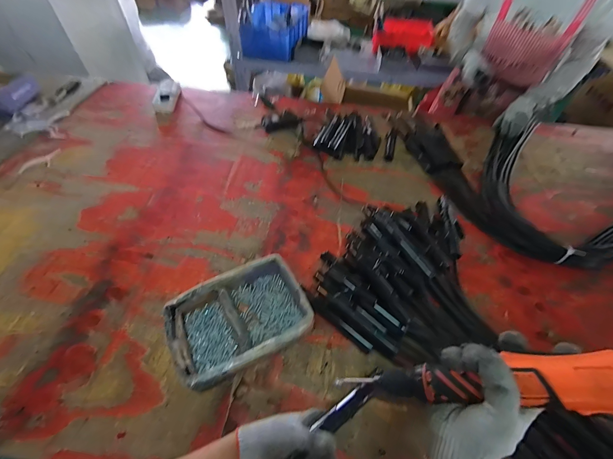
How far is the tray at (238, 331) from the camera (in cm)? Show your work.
Edge pixels: (170, 354), (300, 285)
True size: about 29.3 cm
Size in pixels = sqrt((300 - 170)^2 + (354 - 285)^2) = 147 px
Focal length: about 280 px
Distance from the camera = focal length * true size / size in pixels = 280 * 29.3 / 147 = 55.8 cm
